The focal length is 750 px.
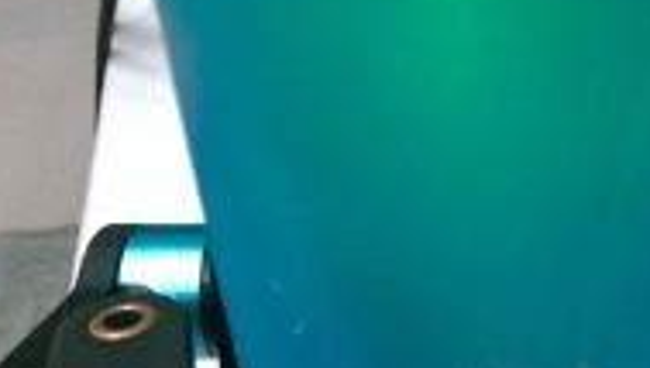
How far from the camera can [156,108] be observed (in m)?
0.32

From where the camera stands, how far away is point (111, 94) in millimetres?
323

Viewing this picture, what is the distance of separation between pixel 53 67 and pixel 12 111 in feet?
0.43

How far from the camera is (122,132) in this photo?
0.31 meters

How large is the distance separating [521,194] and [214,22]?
0.87 inches

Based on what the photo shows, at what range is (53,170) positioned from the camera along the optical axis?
51.12 inches

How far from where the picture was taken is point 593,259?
0.162ft

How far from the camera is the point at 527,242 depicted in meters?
0.05

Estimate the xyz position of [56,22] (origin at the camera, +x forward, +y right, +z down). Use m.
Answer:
(1.598, -0.550, -0.338)

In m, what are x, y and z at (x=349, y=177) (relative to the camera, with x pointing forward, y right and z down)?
(0.049, 0.002, -0.001)

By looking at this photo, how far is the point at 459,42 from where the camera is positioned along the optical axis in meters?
0.04

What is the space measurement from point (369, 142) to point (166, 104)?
0.916 ft

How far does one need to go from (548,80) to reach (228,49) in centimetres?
2.0

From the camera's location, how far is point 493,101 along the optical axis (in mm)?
43

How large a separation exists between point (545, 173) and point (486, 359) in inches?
0.71

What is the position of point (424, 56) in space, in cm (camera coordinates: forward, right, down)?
(4.2, 0.6, -0.7)

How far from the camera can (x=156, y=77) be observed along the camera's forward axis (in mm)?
328
